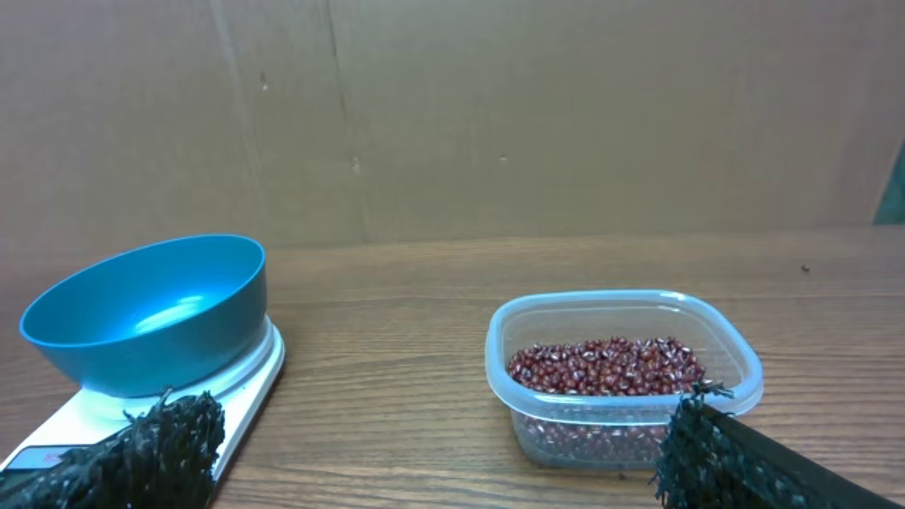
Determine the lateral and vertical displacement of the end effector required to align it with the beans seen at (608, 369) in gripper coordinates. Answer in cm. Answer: Right 10.4 cm, down 12.5 cm
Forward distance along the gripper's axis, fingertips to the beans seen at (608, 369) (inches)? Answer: 6.8 in
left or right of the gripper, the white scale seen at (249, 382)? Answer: Left
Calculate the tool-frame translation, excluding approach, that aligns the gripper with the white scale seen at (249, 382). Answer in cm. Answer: Left 15.8 cm, down 17.2 cm
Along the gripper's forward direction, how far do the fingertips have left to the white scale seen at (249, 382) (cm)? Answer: 21.3 cm
